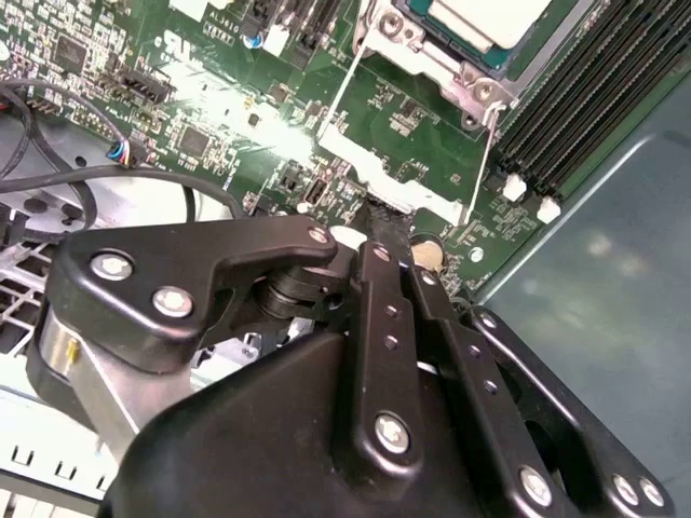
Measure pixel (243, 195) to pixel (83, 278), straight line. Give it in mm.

147 mm

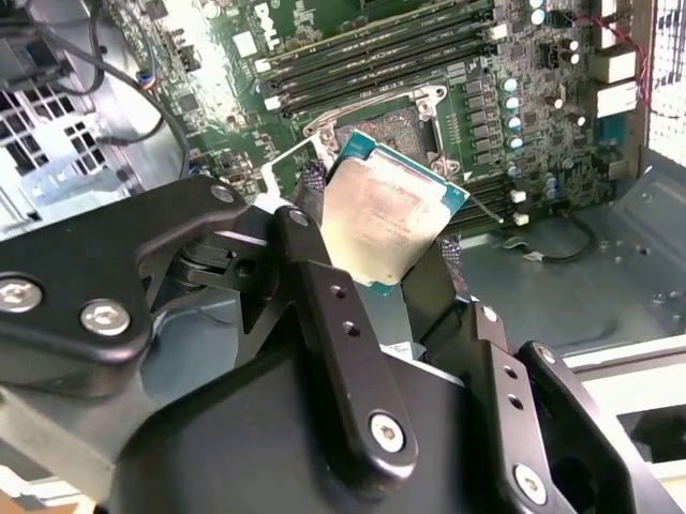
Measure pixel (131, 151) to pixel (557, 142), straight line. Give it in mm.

321 mm

